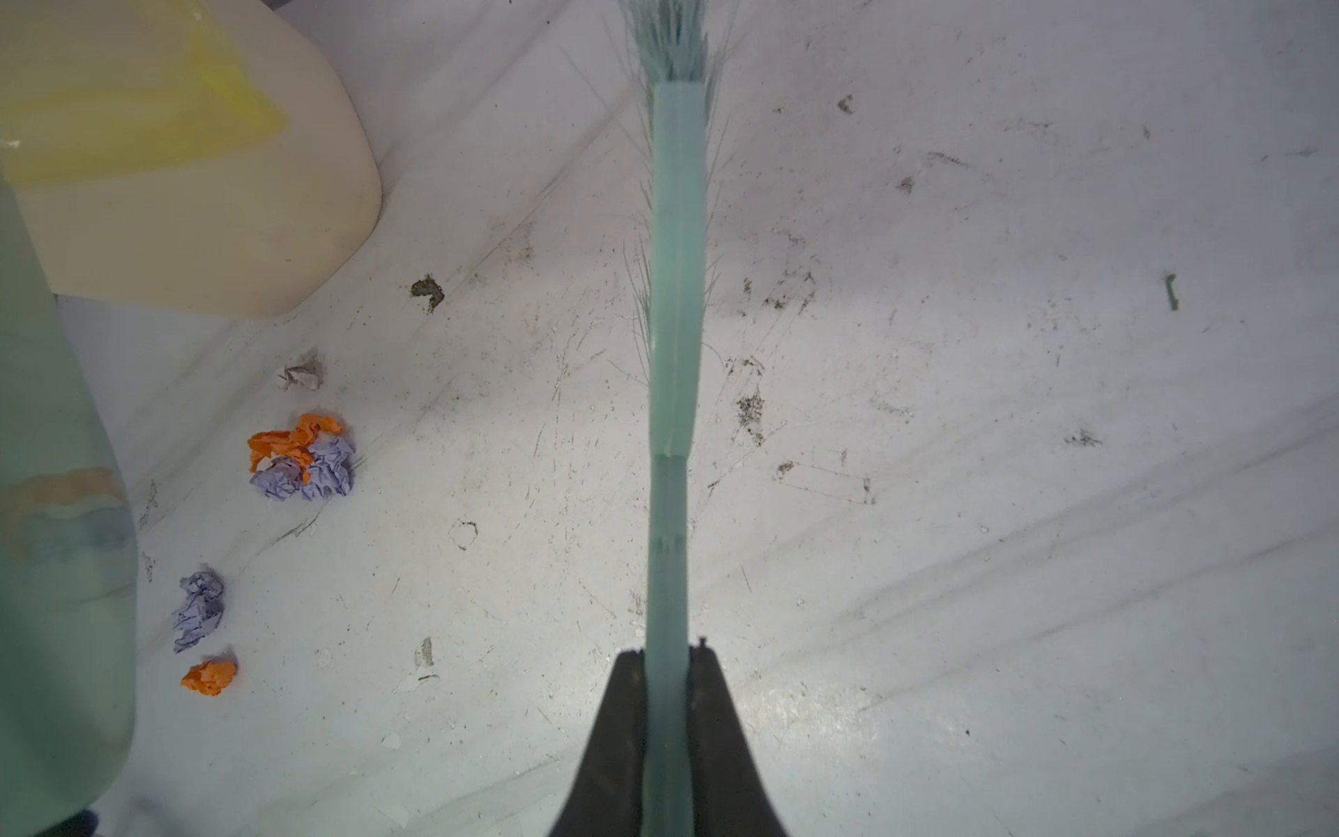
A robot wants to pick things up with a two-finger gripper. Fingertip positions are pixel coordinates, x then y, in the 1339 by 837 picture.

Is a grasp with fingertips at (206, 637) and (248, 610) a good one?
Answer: No

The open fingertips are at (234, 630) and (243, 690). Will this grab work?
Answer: No

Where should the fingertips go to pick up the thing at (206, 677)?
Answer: [[211, 647], [219, 707]]

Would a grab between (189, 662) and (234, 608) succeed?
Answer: No

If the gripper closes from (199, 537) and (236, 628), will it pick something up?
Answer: No

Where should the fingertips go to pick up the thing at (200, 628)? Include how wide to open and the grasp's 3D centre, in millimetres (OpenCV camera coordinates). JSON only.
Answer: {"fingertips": [[178, 564], [215, 654]], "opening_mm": 87, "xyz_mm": [-407, 167, 411]}

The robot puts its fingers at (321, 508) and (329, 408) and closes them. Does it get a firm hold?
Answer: Yes

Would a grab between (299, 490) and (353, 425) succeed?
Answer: No

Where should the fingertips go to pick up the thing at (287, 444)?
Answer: [[289, 405], [298, 518]]

